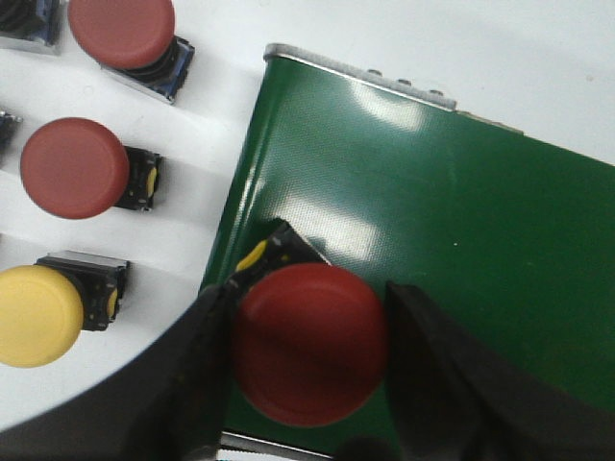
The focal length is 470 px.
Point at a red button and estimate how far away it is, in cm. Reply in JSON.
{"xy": [75, 167], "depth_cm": 17.5}
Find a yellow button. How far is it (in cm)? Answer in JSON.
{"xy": [41, 306], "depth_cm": 17.4}
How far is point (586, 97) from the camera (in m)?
0.28
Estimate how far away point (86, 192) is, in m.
0.18
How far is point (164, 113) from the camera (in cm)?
25.1
